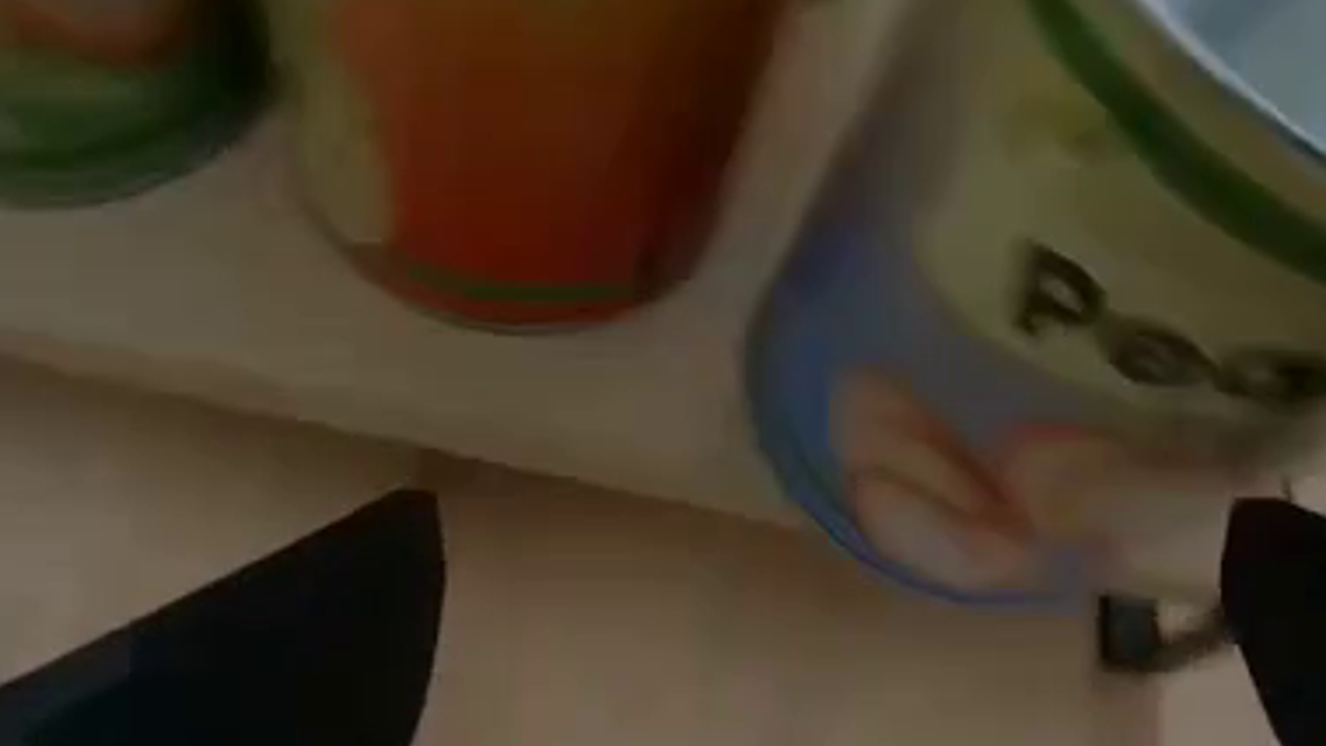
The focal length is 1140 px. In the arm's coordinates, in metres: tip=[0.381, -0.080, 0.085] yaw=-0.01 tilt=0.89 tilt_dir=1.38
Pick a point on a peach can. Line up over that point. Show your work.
Peach can: at (1271, 180)
Spot straight below the gripper: (701, 743)
Error right in the image ≈ 0.017 m
Error up in the image ≈ 0.011 m
Image right, in the arm's axes = (cos(yaw), sin(yaw)) = (cos(-0.01), sin(-0.01)) = (1.000, -0.010)
Image up, in the arm's axes = (-sin(yaw), cos(yaw)) = (0.010, 1.000)
Move = error right * image right + error up * image up = 0.017 * (1.000, -0.010) + 0.011 * (0.010, 1.000) = (0.017, 0.011) m
Target = tip + move = (0.381, -0.080) + (0.017, 0.011) = (0.398, -0.069) m
Length of the move = sqrt(0.017^2 + 0.011^2) = 0.02025 m
Already lined up (within 0.02 m)? 0.02025 >= 0.02, so no
